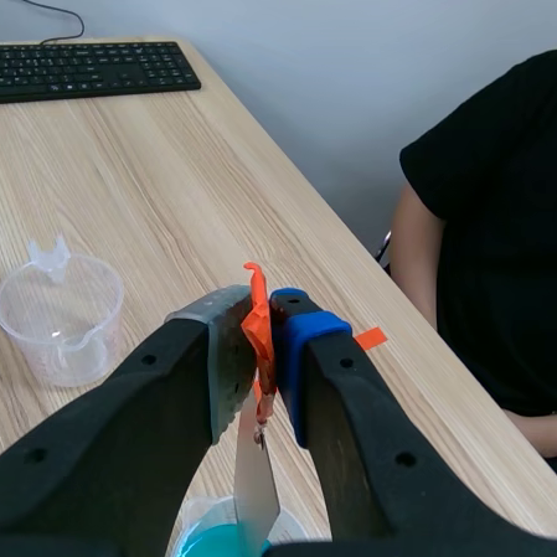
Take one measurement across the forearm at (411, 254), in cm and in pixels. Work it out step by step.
True size ≈ 7.5 cm
Edges: (390, 253), (438, 257)
Size in pixels = √((438 − 390)² + (257 − 253)²) = 48 px
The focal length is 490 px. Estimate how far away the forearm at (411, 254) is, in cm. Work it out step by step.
Distance from the camera = focal length × true size / size in pixels = 490 × 7.5 / 48 = 76.6 cm
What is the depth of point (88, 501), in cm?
6.6
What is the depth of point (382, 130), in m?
0.93
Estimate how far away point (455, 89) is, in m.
0.86
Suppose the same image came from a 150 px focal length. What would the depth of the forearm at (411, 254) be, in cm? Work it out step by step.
Distance from the camera = focal length × true size / size in pixels = 150 × 7.5 / 48 = 23.4 cm
